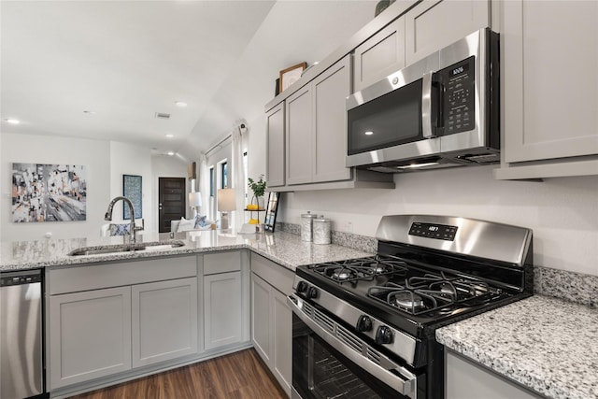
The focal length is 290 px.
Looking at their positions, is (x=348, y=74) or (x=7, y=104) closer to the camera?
(x=348, y=74)

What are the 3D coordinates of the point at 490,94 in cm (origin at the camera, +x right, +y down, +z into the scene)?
(63, -35, 97)

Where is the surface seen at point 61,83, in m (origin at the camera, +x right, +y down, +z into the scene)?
(-2.78, -1.35, 3.41)

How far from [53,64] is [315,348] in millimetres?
3633

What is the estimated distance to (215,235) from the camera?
2871 mm

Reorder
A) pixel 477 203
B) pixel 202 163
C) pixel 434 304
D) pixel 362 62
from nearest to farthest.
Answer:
pixel 434 304 → pixel 477 203 → pixel 362 62 → pixel 202 163

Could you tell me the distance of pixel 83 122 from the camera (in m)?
5.05

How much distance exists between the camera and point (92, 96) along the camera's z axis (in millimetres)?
3826

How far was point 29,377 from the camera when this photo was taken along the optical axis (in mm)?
1733

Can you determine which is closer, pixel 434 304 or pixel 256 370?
pixel 434 304

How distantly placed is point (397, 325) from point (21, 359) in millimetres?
2167

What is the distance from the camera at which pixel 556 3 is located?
0.82 meters

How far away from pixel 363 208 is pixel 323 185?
339 mm

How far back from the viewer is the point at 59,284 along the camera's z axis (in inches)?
70.4

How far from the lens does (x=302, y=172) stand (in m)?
2.20

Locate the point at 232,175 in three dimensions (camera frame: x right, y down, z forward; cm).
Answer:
(-114, -42, 499)

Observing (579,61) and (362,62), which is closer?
(579,61)

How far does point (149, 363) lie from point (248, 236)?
1.22 m

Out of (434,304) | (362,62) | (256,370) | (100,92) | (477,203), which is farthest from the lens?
(100,92)

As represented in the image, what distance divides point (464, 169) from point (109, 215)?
236 cm

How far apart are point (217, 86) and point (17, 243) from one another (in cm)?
247

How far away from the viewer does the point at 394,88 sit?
1.31 m

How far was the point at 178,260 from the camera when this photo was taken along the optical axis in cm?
212
